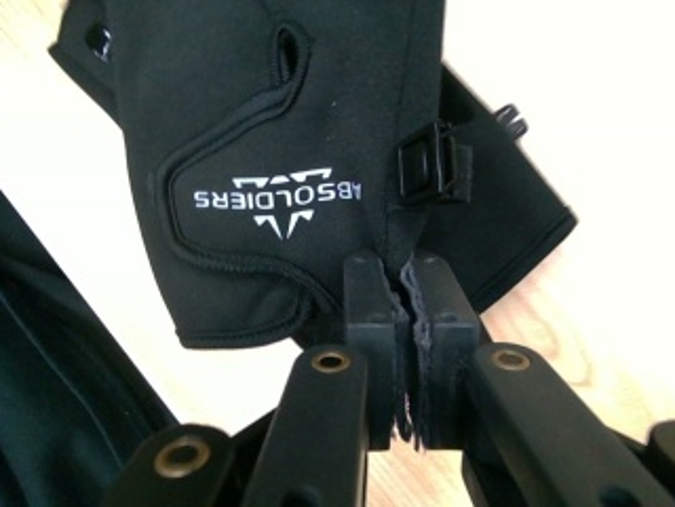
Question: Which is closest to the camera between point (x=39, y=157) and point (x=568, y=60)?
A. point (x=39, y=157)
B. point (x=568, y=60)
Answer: B. point (x=568, y=60)

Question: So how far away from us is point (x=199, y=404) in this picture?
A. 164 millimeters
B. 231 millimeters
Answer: A. 164 millimeters

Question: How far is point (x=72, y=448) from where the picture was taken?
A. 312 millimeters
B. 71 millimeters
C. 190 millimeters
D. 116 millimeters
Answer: C. 190 millimeters

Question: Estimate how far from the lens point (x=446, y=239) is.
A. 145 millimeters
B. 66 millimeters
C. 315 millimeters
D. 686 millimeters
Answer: A. 145 millimeters

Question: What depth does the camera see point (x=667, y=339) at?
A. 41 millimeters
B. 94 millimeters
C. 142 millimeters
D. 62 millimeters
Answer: C. 142 millimeters

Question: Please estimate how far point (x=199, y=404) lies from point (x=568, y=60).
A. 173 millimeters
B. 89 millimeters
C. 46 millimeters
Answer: A. 173 millimeters

